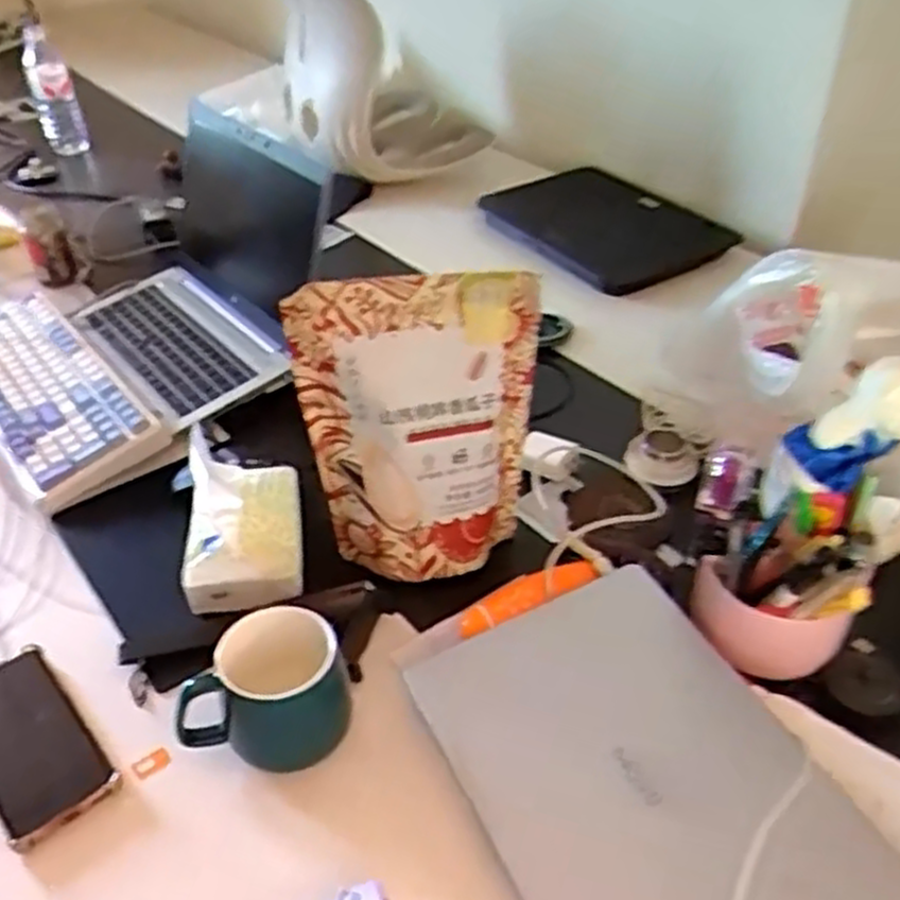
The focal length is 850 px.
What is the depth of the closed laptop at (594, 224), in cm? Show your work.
Opposite edges: (479, 200), (740, 241)
Real span ≈ 39.8 cm
Apparent span = √((740 − 479)² + (241 − 200)²) = 264 px
Depth = focal length × real span ÷ apparent span = 850 × 39.8 ÷ 264 = 128.1 cm
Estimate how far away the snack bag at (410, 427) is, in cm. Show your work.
Opposite edges: (416, 273), (416, 582)
Real span ≈ 25.6 cm
Apparent span = 582 − 273 = 309 px
Depth = focal length × real span ÷ apparent span = 850 × 25.6 ÷ 309 = 70.4 cm
